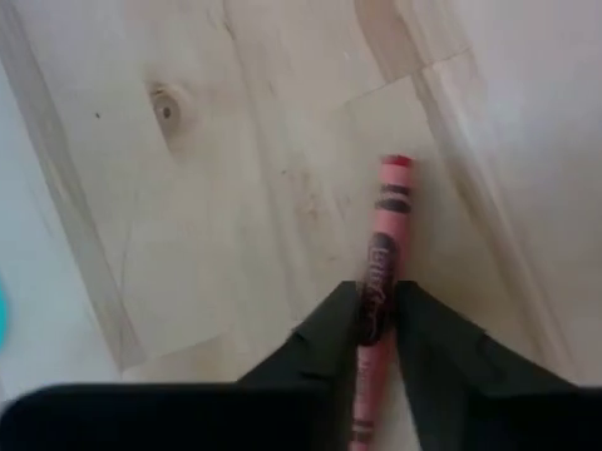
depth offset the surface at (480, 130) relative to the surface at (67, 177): -1.3 inches
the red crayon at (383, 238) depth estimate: 3.7 inches
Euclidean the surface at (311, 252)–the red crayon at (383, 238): 0.8 inches
